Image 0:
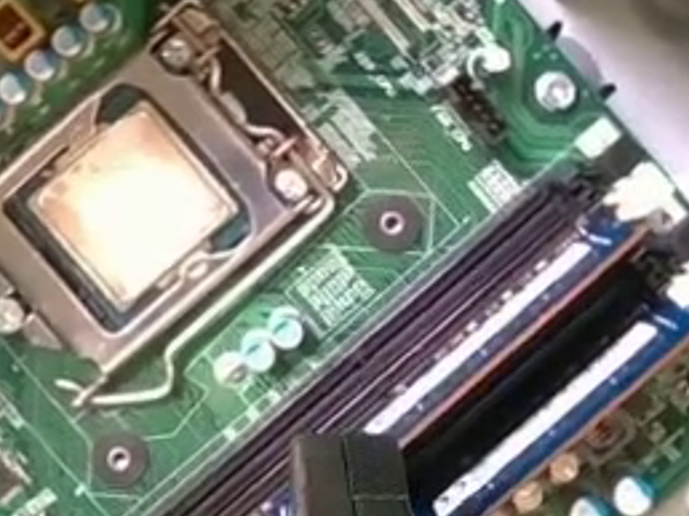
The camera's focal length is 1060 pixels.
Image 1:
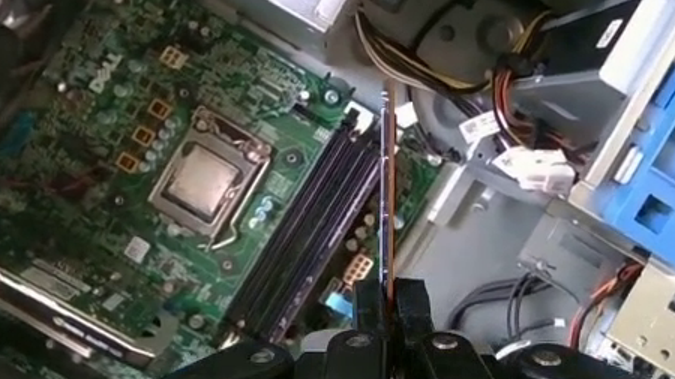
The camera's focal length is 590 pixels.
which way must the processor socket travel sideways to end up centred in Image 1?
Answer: Right
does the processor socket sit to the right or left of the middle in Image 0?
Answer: Left
